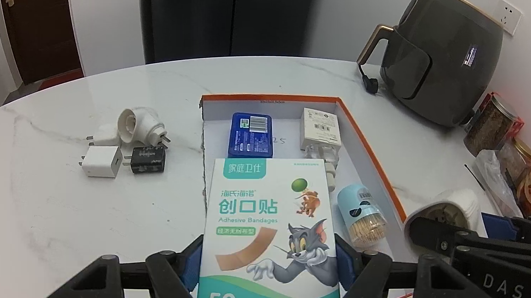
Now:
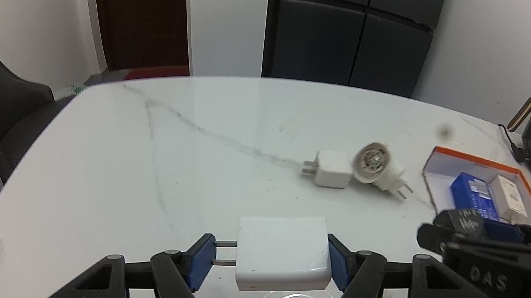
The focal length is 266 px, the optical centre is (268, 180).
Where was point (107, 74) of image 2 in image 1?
[23, 89]
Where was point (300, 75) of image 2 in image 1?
[181, 55]
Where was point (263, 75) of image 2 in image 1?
[147, 63]
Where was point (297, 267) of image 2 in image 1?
out of view
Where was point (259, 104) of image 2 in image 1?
[78, 97]
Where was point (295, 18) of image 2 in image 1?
[166, 3]
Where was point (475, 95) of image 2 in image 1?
[358, 41]
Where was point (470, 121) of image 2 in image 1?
[314, 62]
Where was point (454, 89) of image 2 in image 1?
[339, 40]
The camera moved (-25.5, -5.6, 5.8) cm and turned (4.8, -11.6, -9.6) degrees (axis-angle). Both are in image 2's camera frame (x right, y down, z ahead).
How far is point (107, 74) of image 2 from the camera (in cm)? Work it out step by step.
Match in image 1: (23, 89)
Lens distortion: too large to triangulate
Depth by eye ~ 189.9 cm
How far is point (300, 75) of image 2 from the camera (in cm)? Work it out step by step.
Match in image 1: (181, 55)
Lens distortion: too large to triangulate
Depth by eye ~ 128.6 cm
